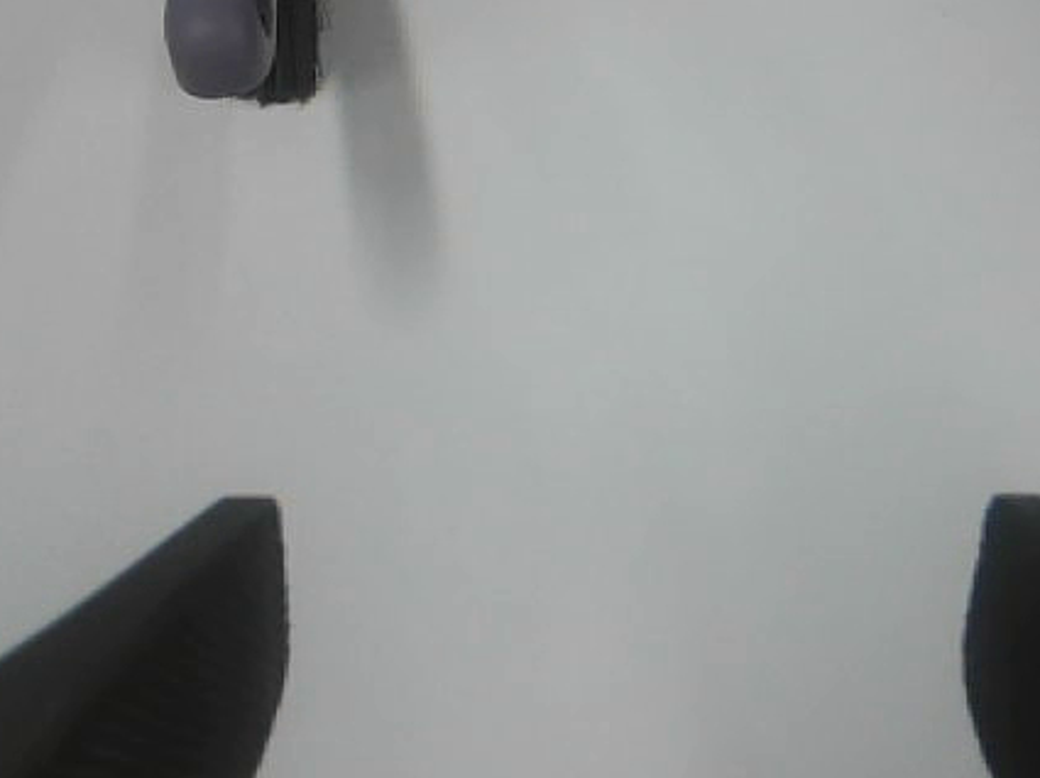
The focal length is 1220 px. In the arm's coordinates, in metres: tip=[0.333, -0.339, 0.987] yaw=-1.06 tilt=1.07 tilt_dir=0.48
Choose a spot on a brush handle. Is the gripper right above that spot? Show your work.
Brush handle: at (223, 15)
Where the gripper would land: below the picture
Error right in the picture ≈ -0.100 m
Error up in the picture ≈ 0.215 m
Picture right, in the arm's axes = (cos(yaw), sin(yaw)) = (cos(-1.06), sin(-1.06)) = (0.489, -0.872)
Picture up, in the arm's axes = (-sin(yaw), cos(yaw)) = (0.872, 0.489)
Move = error right · picture right + error up · picture up = -0.100 · (0.489, -0.872) + 0.215 · (0.872, 0.489) = (0.139, 0.192) m
Goal = tip + move = (0.333, -0.339) + (0.139, 0.192) = (0.472, -0.147) m
Distance to move = √(0.139² + 0.192²) = 0.237 m
Lined up (within 0.02 m)? 0.237 ≥ 0.02, so no
